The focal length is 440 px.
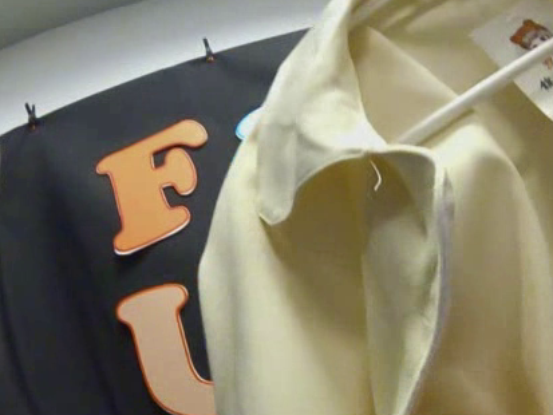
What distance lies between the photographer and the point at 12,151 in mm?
1111

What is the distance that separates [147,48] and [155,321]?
4.048 feet

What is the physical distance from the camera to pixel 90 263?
2.948 ft

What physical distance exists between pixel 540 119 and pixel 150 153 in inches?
36.25

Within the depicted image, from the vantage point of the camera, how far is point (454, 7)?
0.636 ft

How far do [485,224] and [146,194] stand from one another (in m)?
0.865

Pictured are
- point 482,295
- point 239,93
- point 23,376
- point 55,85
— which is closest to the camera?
point 482,295

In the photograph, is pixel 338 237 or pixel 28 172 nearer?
pixel 338 237

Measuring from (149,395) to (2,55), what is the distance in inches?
73.99

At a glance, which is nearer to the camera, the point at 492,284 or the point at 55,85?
the point at 492,284

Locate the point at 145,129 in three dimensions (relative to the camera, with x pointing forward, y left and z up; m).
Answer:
(1.035, 0.331, 0.228)

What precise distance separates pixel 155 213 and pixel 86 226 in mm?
193

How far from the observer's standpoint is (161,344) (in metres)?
0.760

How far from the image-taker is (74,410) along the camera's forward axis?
2.431ft

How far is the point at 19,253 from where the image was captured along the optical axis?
927 millimetres

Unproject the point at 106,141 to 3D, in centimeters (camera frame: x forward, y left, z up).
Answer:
(104.5, 44.1, 20.1)

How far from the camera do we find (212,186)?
900mm

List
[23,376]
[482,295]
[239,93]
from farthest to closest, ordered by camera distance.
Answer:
[239,93], [23,376], [482,295]

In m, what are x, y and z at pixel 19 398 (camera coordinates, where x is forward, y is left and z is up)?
(0.714, 0.560, -0.449)

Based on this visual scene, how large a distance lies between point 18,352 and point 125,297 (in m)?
0.311

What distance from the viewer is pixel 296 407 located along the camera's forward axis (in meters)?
0.130

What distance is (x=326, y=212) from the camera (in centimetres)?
16.5

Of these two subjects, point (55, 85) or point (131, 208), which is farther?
point (55, 85)
